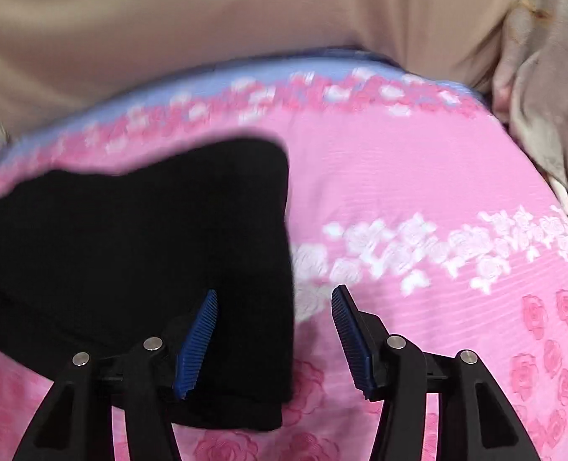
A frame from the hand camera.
The estimated depth of pixel (x=92, y=97) from the camera is 0.375m.
The depth of pixel (x=208, y=375) is 0.112m.
The estimated depth of pixel (x=443, y=155) from the camera is 0.231m.
In this image, the depth of pixel (x=128, y=84) is roughly 0.375m.
The z-distance from the camera to pixel (x=96, y=360) is 0.060m.
Looking at pixel (x=348, y=400) and pixel (x=335, y=270), what sits nearer the lens is pixel (x=348, y=400).
